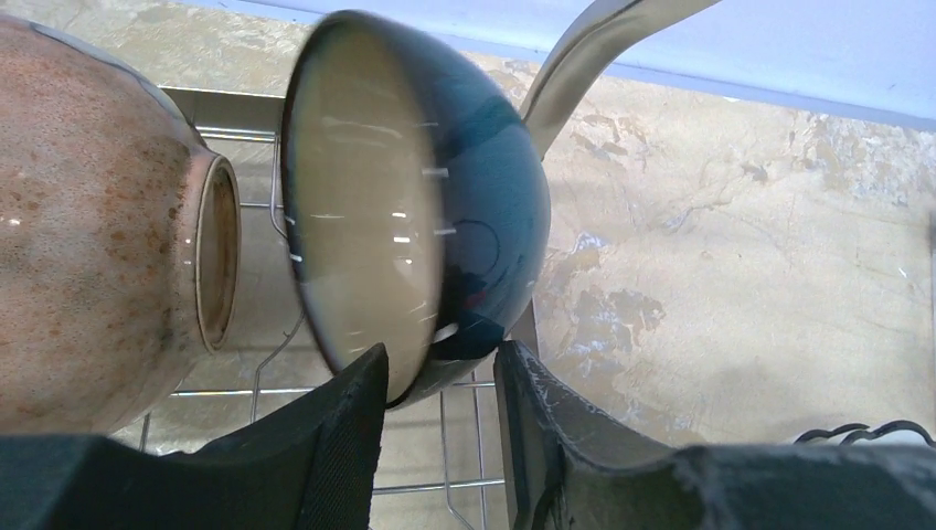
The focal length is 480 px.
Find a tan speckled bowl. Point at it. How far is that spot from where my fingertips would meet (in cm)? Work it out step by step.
Where the fingertips would meet: pixel (450, 350), depth ~ 14.8 cm
Tan speckled bowl: pixel (121, 214), depth ~ 11.3 cm
Forward = object depth - fingertip depth = 11.3 - 14.8 = -3.5 cm
Right of the fingertips ~ -7.7 cm
Down from the fingertips ~ -3.8 cm
Straight-line distance = sqrt(forward**2 + right**2 + down**2) = sqrt((-3.5)**2 + (-7.7)**2 + (-3.8)**2) = 9.3 cm
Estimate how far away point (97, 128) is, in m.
0.11
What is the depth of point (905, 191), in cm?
39.1
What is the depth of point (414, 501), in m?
0.23
